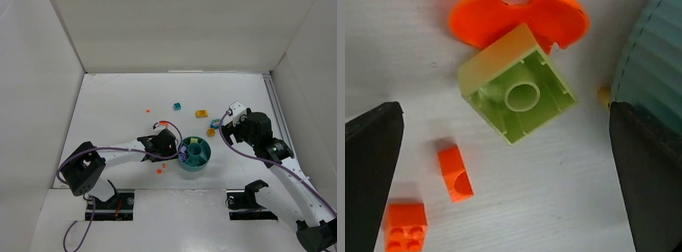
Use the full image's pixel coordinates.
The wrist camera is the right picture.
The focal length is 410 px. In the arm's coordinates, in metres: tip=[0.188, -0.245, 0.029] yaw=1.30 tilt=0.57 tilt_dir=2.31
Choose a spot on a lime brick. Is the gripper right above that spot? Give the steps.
Lime brick: at (518, 84)
Spot straight below the gripper: (502, 110)
Offset right in the image ~ 0.005 m
Offset up in the image ~ 0.012 m
Image right, in the arm's axes = (cos(yaw), sin(yaw)) = (cos(1.30), sin(1.30)) = (0.267, 0.964)
Image up, in the arm's axes = (-sin(yaw), cos(yaw)) = (-0.964, 0.267)
Move = offset right * image right + offset up * image up = 0.005 * (0.267, 0.964) + 0.012 * (-0.964, 0.267) = (-0.010, 0.008) m
Goal = tip + move = (0.188, -0.245) + (-0.010, 0.008) = (0.178, -0.237) m
Distance to move = sqrt((-0.010)**2 + 0.008**2) = 0.013 m
Lined up (within 0.02 m)? 0.013 < 0.02, so yes
